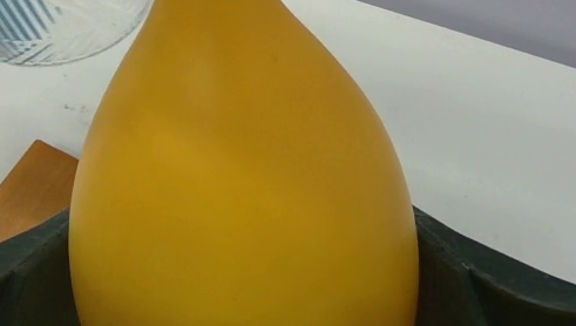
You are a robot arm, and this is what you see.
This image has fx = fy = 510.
Operator: what depth is point (87, 183) at
Answer in millimeters. Digits only.
Robot: 85
Operator: Can you see whether point (219, 208) or point (497, 163) is farther from the camera?
Robot: point (497, 163)
Operator: how far away is point (399, 237) from the camera in this shot
Answer in millimeters. Digits only.
Robot: 92
Operator: In this picture, how far from the camera is point (283, 263), in millimeters? Digits only.
Robot: 75
Operator: How far is it from point (87, 183) over to point (283, 263), in millimeters? Digits only.
Robot: 37
Operator: Has point (373, 219) got more than 200 millimetres of space between it and the camera?
Robot: No
